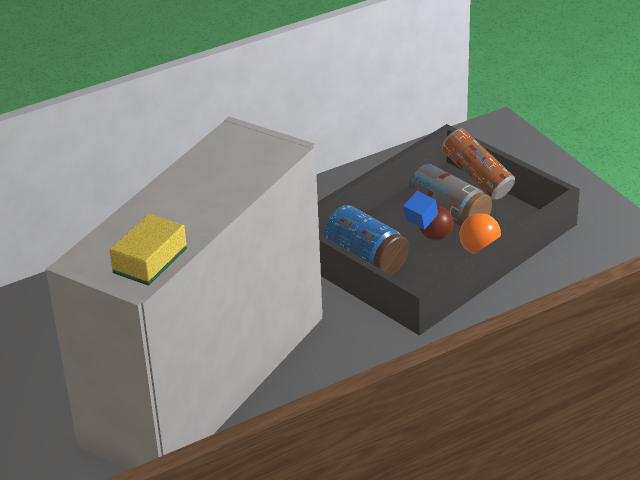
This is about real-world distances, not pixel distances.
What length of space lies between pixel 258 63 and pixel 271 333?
64.7 cm

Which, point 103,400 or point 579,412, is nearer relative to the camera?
point 579,412

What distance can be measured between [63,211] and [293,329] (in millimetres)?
569

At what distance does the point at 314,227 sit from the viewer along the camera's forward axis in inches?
91.98

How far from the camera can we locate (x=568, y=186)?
259.5cm

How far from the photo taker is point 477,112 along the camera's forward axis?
426.3 centimetres

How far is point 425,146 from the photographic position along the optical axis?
272.3 cm

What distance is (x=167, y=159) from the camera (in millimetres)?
2779

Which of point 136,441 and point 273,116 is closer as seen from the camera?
point 136,441

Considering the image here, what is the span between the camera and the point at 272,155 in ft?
7.359

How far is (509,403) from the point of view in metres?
1.639

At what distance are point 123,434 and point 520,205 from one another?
880 mm

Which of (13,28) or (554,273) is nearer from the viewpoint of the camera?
(554,273)

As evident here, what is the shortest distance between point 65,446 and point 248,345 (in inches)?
12.02

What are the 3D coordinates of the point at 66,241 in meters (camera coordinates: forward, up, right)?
(2.759, -0.003, -0.456)

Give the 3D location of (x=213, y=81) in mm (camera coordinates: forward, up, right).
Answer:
(2741, 284, -191)

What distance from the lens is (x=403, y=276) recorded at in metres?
2.531

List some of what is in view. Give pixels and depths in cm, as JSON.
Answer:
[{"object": "sponge", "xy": [148, 249], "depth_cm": 200.5}]
